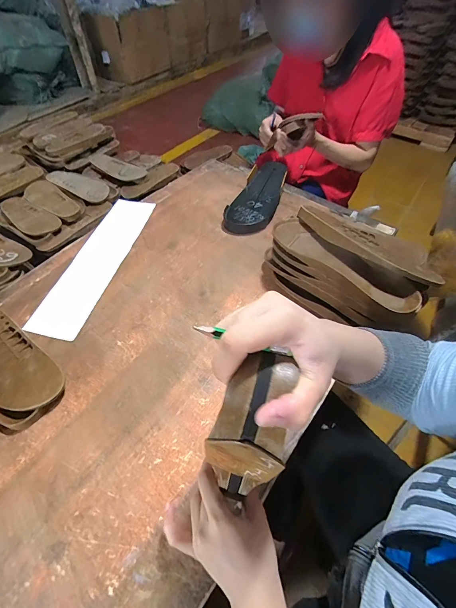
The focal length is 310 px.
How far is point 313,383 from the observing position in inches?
7.83

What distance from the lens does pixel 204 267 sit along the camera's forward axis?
25.29 inches

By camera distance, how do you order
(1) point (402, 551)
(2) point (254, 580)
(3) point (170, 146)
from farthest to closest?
(3) point (170, 146), (2) point (254, 580), (1) point (402, 551)

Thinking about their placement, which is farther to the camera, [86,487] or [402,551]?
[86,487]

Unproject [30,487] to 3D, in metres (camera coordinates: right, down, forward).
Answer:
(-0.259, 0.240, 0.403)

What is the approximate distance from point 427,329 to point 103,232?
1.244 m

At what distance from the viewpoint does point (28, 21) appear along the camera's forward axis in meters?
1.911

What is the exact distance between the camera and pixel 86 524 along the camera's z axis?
37.9 cm

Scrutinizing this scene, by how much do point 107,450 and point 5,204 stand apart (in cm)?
92.7

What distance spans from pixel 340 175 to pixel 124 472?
3.425ft

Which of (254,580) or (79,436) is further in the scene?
(79,436)

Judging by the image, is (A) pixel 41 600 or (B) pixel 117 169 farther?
(B) pixel 117 169

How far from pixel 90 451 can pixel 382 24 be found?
43.85 inches

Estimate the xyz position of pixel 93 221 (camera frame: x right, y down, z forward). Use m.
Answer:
(-0.415, -0.254, 0.951)

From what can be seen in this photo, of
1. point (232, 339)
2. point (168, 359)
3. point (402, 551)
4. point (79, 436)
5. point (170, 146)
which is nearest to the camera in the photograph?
point (232, 339)

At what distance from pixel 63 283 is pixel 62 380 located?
0.225 m

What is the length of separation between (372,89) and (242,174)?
45.3 cm

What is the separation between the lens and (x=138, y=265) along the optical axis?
646 millimetres

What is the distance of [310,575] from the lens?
62.3 cm

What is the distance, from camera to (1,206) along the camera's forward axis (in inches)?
38.18

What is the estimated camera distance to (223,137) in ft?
7.171

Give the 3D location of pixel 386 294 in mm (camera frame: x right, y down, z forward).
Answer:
(241, -14, 468)

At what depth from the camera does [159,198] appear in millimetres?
779
